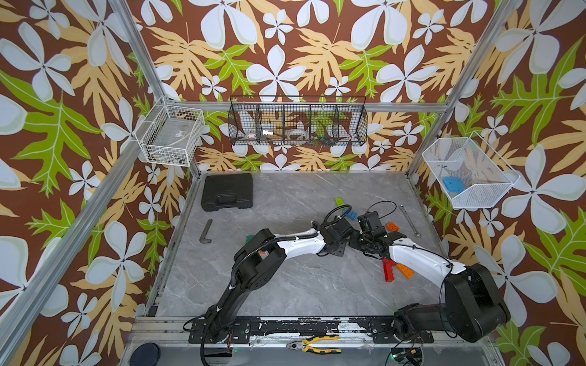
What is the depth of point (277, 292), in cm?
84.6
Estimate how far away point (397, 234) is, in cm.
65.7
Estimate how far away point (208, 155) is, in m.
1.172
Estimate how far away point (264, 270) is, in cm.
51.6
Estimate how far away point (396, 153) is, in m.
1.177
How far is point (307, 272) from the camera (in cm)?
89.3
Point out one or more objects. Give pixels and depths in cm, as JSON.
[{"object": "silver combination wrench", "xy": [401, 206], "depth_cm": 108.6}, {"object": "grey allen key", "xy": [202, 239], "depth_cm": 96.9}, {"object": "black plastic tool case", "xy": [217, 193], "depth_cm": 105.9}]
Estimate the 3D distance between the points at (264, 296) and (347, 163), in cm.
78.5
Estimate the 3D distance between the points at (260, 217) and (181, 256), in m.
0.369
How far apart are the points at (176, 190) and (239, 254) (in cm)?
69.6
